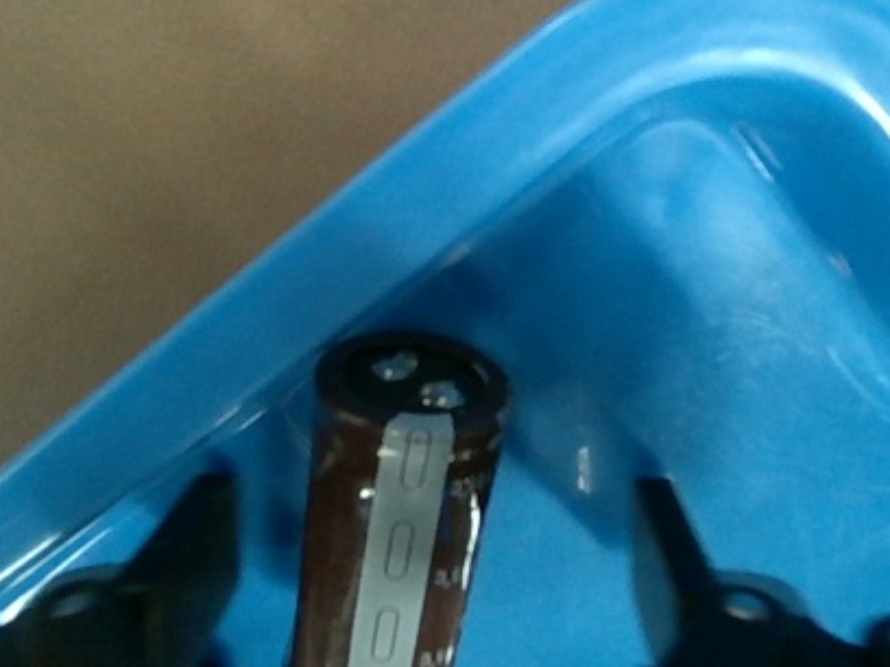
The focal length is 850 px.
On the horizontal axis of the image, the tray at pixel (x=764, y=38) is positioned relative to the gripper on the right.
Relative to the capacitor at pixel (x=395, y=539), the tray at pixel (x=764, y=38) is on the right in the image.
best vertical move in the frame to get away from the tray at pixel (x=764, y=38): down
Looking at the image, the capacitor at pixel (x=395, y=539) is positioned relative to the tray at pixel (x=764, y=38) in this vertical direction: down.
